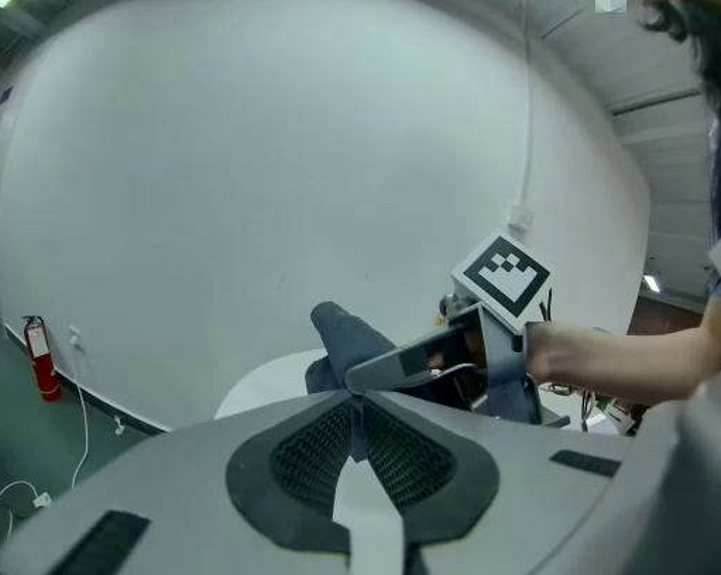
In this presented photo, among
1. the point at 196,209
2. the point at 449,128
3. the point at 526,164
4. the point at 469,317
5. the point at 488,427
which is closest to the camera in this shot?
the point at 488,427

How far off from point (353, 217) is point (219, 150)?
462 mm

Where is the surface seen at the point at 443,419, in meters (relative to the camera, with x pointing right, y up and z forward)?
(0.033, -0.053, 0.074)

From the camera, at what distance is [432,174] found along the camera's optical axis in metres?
0.611

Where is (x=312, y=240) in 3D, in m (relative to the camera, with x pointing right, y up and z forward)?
(-0.139, 0.137, 0.598)

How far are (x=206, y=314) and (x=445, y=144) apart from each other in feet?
3.116

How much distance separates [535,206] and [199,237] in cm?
121.5

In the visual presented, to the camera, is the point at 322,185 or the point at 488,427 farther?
the point at 322,185

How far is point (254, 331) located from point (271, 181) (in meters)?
0.461

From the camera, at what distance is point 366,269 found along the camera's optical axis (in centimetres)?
64.0

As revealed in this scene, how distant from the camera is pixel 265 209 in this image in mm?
560

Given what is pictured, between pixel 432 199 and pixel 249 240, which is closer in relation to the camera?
pixel 249 240

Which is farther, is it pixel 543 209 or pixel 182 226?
pixel 543 209

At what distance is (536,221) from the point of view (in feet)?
2.323

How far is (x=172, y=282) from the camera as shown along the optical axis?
0.549m

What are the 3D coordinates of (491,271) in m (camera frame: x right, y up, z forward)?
(0.094, 0.011, 0.139)

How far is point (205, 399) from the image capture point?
64.1cm

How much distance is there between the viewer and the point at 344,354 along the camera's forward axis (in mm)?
198

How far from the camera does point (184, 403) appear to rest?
63.0cm

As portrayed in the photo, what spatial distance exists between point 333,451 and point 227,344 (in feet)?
2.247

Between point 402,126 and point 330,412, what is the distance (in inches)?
29.58

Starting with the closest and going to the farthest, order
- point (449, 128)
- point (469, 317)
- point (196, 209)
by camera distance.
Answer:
1. point (469, 317)
2. point (196, 209)
3. point (449, 128)

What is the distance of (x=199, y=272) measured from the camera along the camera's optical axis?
560 millimetres
